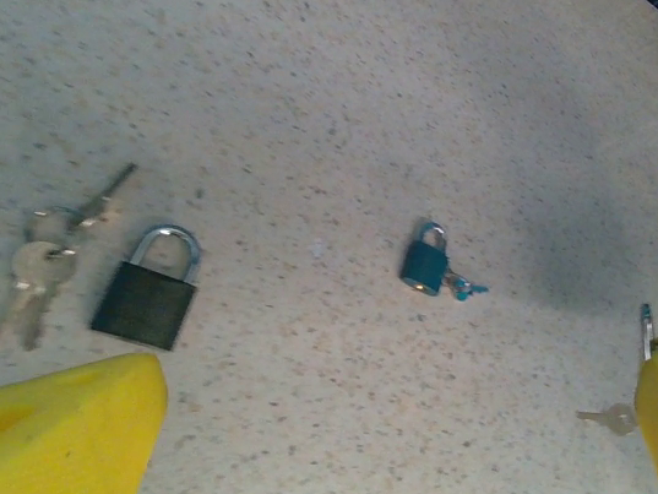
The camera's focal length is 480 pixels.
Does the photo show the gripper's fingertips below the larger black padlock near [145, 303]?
yes

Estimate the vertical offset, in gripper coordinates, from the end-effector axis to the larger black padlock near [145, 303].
4.6 cm down

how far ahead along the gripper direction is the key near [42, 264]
8.0 cm

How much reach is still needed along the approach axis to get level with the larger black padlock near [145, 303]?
8.1 cm

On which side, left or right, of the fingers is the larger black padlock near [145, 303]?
left

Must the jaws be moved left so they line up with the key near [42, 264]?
yes

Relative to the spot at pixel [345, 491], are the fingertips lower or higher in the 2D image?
higher

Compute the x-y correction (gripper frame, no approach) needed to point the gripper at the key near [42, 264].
13.5 cm left, 2.8 cm down

